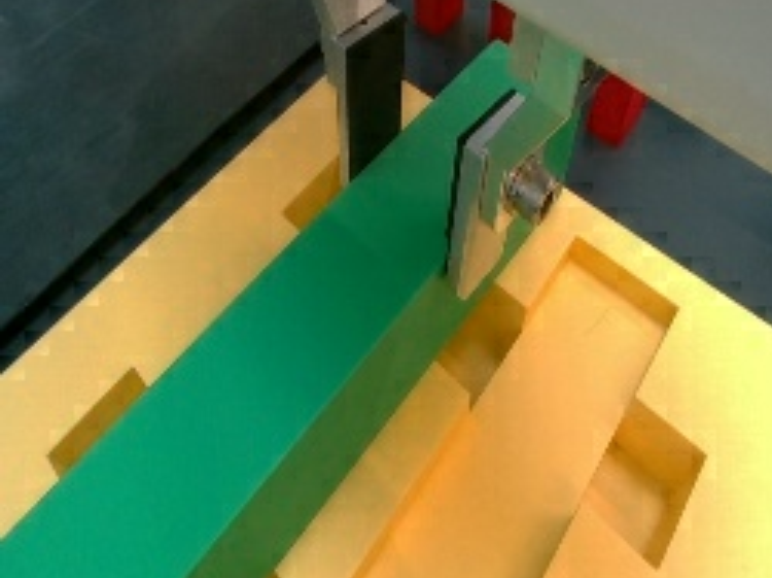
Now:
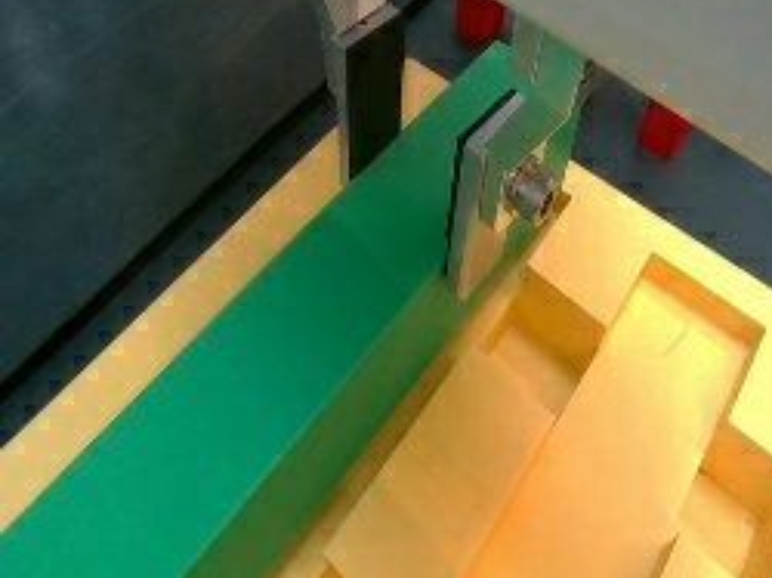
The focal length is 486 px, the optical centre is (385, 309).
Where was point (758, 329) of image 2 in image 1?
[671, 308]
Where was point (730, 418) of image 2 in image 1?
[637, 394]
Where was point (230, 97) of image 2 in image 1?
[185, 89]
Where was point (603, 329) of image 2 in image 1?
[525, 310]
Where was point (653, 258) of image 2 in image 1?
[577, 240]
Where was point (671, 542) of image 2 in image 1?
[573, 512]
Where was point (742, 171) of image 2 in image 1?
[686, 158]
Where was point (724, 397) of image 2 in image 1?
[638, 374]
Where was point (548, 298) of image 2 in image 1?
hidden
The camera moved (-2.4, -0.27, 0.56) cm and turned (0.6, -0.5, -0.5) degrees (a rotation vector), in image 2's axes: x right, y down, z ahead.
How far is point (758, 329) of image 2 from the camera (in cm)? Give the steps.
In image 1: (671, 308)
Lens distortion: small
With the camera's turn undone = (671, 308) rotated by (-0.6, 0.5, 0.5) degrees = (677, 316)
Shift in x = 677 - 758 = -81 px
Pixels from centre = 677 - 385 = 292 px
Depth = (focal length · move right - pixels from centre · move ahead) / shift = (486 · (-2.4) - 292 · 0.56) / (-81) = (-1166.4 - 163.52) / (-81) = -1329.92 / (-81) = 16.4 cm
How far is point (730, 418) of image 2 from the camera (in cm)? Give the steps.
In image 1: (637, 394)
Lens distortion: small, but non-square pixels can throw off triangulation
Depth ≈ 14.7 cm
